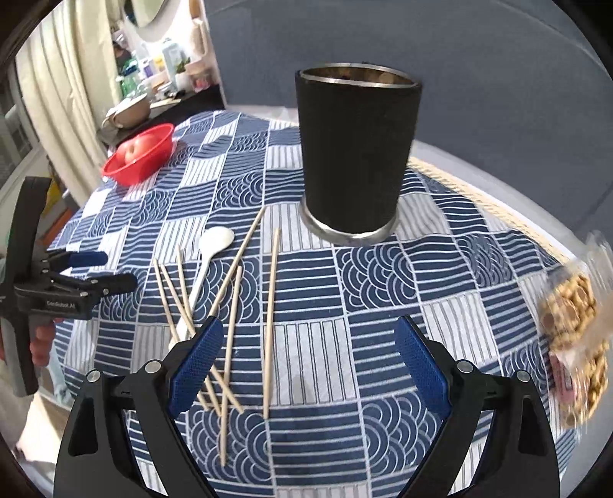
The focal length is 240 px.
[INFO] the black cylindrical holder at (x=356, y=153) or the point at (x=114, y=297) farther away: the point at (x=114, y=297)
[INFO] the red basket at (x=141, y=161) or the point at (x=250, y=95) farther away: the point at (x=250, y=95)
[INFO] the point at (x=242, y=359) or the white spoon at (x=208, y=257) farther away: the white spoon at (x=208, y=257)
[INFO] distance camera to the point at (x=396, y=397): 15 centimeters
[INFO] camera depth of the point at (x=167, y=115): 47 centimeters
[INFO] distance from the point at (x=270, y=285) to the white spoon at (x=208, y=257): 8 centimeters
